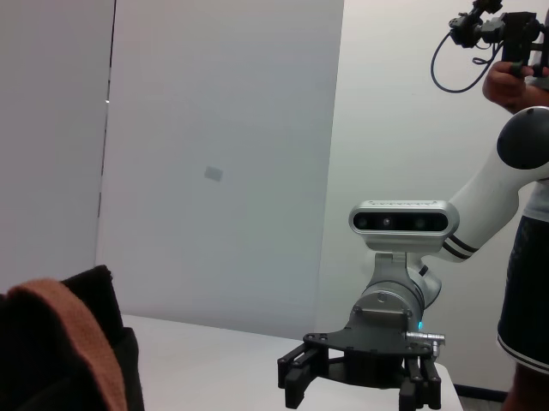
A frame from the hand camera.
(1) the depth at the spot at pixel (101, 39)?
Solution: About 822 millimeters
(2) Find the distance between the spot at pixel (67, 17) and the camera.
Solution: About 747 millimeters
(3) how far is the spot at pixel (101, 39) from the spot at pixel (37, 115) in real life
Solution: About 182 millimeters
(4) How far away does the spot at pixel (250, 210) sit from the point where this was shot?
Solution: About 830 millimeters
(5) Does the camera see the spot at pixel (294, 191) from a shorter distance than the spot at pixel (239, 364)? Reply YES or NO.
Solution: NO
